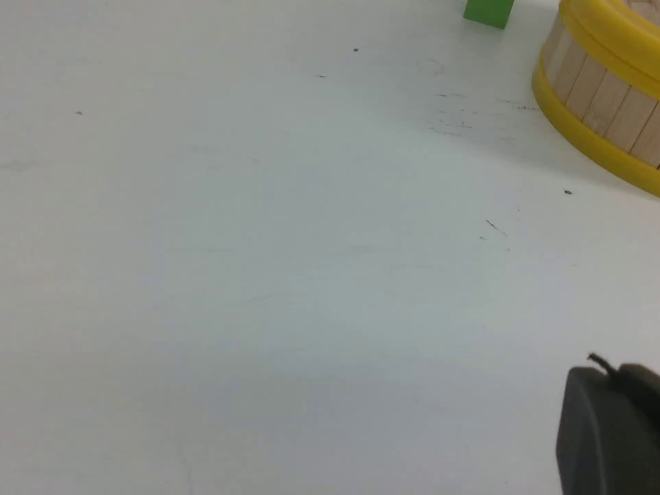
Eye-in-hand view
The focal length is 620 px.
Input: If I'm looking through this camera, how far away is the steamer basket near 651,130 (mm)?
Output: 340
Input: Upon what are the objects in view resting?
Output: Table
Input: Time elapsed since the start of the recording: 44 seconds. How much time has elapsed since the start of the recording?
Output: The elapsed time is 44 seconds.
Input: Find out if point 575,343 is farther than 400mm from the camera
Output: no
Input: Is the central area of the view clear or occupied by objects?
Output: Clear of objects
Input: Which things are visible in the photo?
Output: A pale scuffed table, a round slatted wooden item with yellow bands, a green object and part of a black gripper are visible.
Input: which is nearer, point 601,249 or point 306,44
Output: point 601,249
